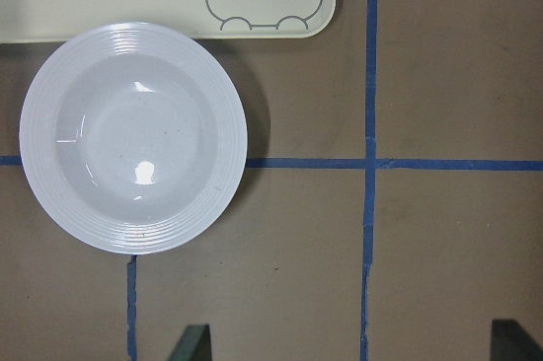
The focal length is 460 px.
Input: How far apart are the fingertips and the white round plate seen at 132,122?
Output: Close to 14.8 in.
